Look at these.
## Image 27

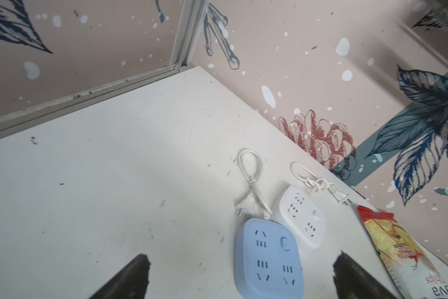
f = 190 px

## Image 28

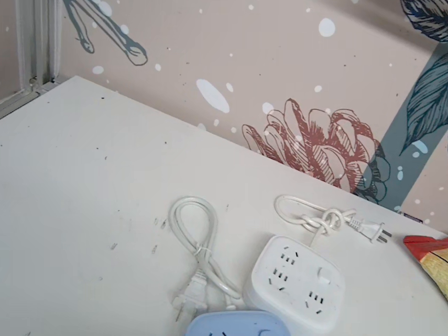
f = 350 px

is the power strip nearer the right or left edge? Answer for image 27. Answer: Right
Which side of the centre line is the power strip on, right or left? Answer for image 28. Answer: Right
